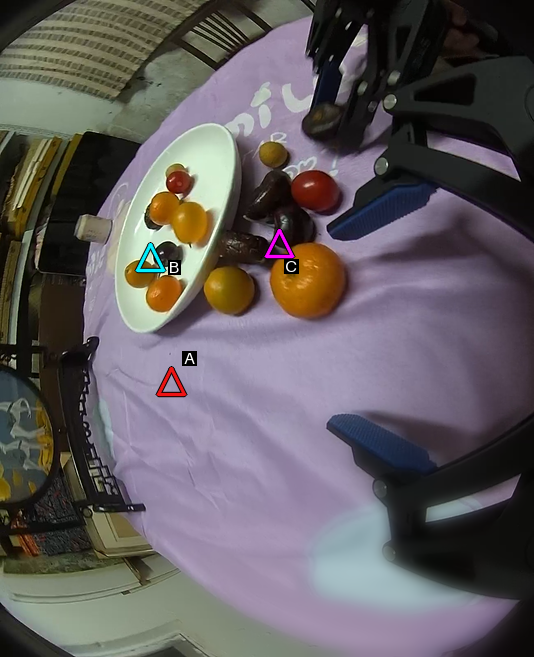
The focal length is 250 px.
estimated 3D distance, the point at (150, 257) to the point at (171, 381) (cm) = 17.0
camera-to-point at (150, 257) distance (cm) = 30.8
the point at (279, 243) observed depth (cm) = 16.0
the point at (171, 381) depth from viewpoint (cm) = 25.9
